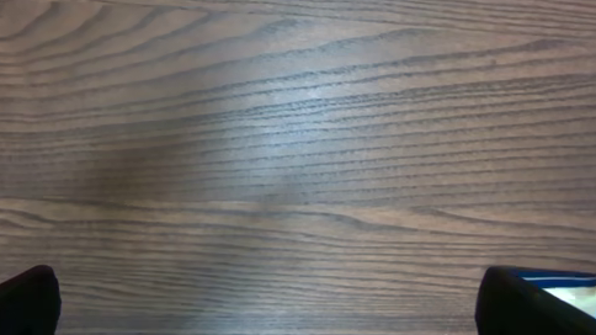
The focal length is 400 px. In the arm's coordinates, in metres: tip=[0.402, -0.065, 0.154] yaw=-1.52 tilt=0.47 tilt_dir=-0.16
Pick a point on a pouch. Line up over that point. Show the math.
Pouch: at (592, 293)
Spot straight below the gripper: (231, 201)
Error right in the image ≈ 0.257 m
Error up in the image ≈ -0.066 m
Image right, in the arm's axes = (cos(yaw), sin(yaw)) = (cos(-1.52), sin(-1.52)) = (0.051, -0.999)
Image up, in the arm's axes = (-sin(yaw), cos(yaw)) = (0.999, 0.051)
Move = error right * image right + error up * image up = 0.257 * (0.051, -0.999) + (-0.066) * (0.999, 0.051) = (-0.053, -0.260) m
Target = tip + move = (0.402, -0.065) + (-0.053, -0.260) = (0.349, -0.325) m
Length of the move = sqrt((-0.053)^2 + (-0.260)^2) = 0.265 m
Lined up before moving (within 0.02 m)? 0.265 >= 0.02, so no
